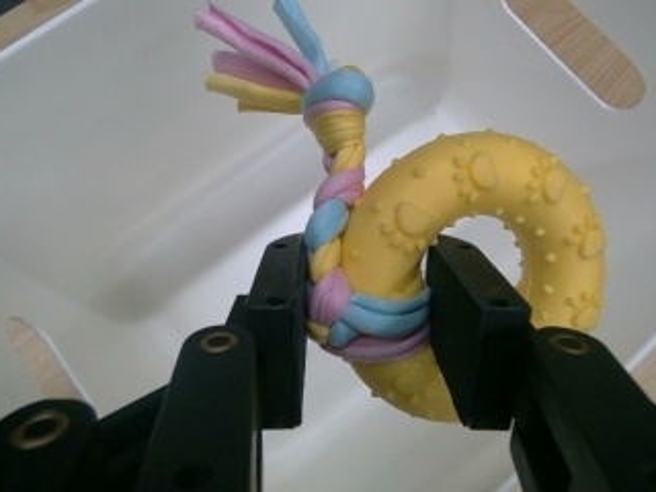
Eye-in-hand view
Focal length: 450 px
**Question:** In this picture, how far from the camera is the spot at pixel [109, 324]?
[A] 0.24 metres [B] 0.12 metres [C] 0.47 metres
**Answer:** [A]

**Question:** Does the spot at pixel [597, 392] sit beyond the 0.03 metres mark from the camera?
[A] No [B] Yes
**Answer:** [B]

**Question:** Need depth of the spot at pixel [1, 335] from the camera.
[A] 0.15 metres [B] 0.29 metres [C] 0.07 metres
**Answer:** [A]

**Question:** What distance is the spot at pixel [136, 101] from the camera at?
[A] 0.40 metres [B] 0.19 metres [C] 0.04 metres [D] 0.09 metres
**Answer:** [B]

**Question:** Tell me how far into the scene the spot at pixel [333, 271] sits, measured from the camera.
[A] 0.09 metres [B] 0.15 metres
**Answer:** [A]

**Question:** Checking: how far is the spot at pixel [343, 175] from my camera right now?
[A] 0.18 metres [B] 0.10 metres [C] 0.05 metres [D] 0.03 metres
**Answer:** [B]

